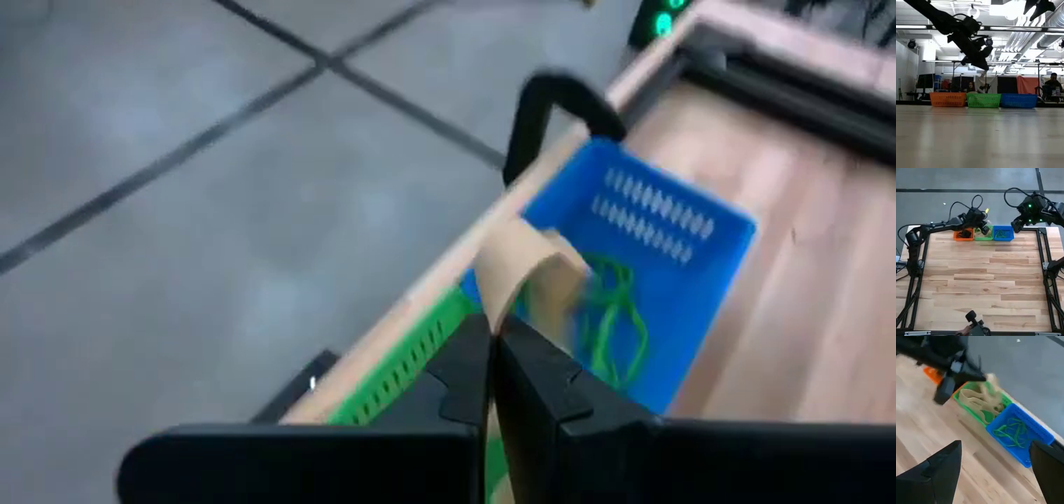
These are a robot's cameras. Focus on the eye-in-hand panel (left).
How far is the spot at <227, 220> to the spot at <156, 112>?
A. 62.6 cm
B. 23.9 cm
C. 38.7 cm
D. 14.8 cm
A. 62.6 cm
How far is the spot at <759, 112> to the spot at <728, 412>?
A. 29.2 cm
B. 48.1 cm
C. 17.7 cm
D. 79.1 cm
A. 29.2 cm
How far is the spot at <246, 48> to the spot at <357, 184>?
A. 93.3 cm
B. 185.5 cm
A. 93.3 cm
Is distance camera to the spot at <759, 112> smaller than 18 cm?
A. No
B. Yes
A. No
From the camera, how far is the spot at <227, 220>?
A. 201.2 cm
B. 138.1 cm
B. 138.1 cm
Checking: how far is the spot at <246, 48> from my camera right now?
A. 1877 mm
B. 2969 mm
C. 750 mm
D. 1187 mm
A. 1877 mm
